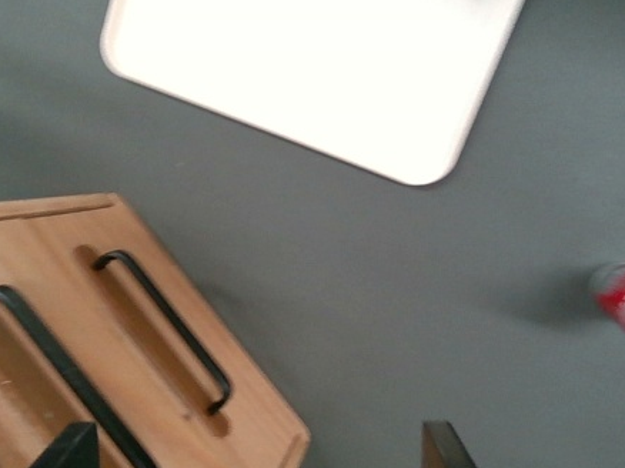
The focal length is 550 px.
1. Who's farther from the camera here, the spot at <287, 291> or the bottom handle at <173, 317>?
spot at <287, 291>
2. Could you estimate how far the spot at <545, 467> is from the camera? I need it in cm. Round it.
56
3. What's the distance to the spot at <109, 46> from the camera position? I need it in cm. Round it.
58
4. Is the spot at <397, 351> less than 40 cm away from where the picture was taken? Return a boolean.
False
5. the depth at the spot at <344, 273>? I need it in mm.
568
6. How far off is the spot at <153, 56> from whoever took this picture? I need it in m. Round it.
0.57
